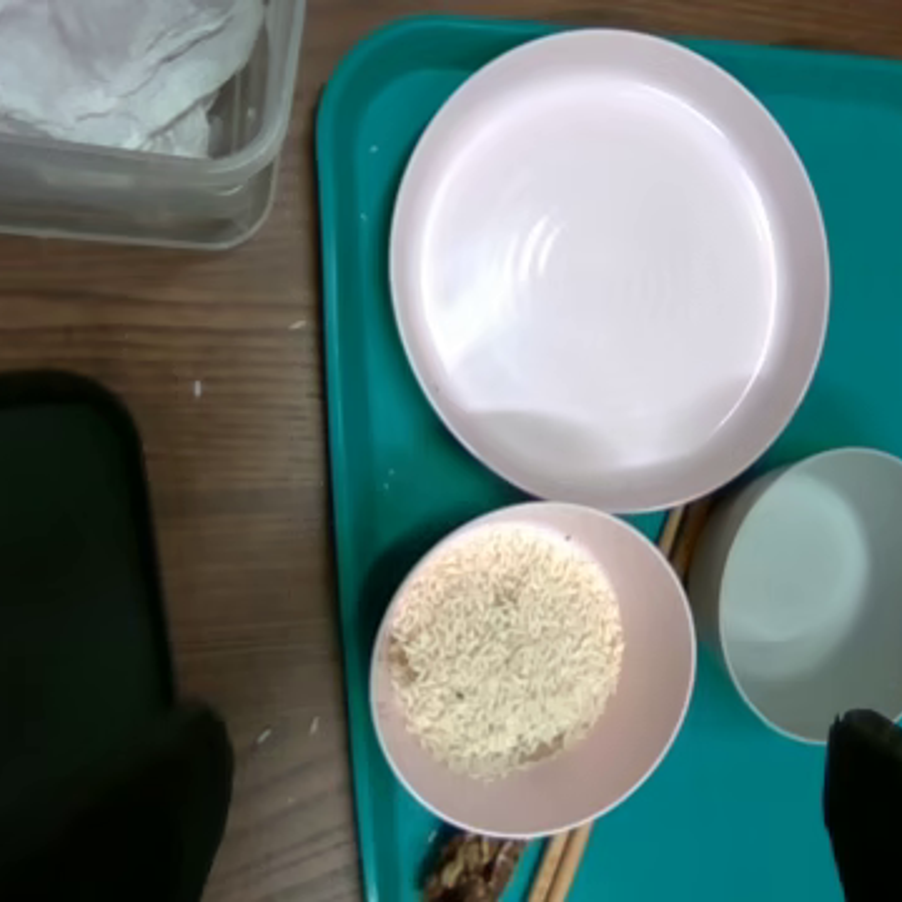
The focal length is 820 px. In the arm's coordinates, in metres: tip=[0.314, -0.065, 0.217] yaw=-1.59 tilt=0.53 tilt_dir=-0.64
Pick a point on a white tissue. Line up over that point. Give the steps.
White tissue: pixel (73, 71)
Going straight down, the gripper lands at: (339, 525)
Offset right in the image ≈ -0.083 m
Offset up in the image ≈ 0.143 m
Image right, in the arm's axes = (cos(yaw), sin(yaw)) = (cos(-1.59), sin(-1.59)) = (-0.019, -1.000)
Image up, in the arm's axes = (-sin(yaw), cos(yaw)) = (1.000, -0.019)
Move = offset right × image right + offset up × image up = -0.083 × (-0.019, -1.000) + 0.143 × (1.000, -0.019) = (0.145, 0.080) m
Goal = tip + move = (0.314, -0.065) + (0.145, 0.080) = (0.459, 0.015) m
Length of the move = √(0.145² + 0.080²) = 0.166 m
Lined up already (within 0.02 m)? 0.166 ≥ 0.02, so no
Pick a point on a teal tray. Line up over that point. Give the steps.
Teal tray: pixel (715, 835)
Going straight down, the gripper lands at: (339, 525)
Offset right in the image ≈ 0.167 m
Offset up in the image ≈ -0.146 m
Image right, in the arm's axes = (cos(yaw), sin(yaw)) = (cos(-1.59), sin(-1.59)) = (-0.019, -1.000)
Image up, in the arm's axes = (-sin(yaw), cos(yaw)) = (1.000, -0.019)
Move = offset right × image right + offset up × image up = 0.167 × (-0.019, -1.000) + (-0.146) × (1.000, -0.019) = (-0.149, -0.164) m
Goal = tip + move = (0.314, -0.065) + (-0.149, -0.164) = (0.165, -0.229) m
Length of the move = √((-0.149)² + (-0.164)²) = 0.222 m
Lined up already (within 0.02 m)? 0.222 ≥ 0.02, so no
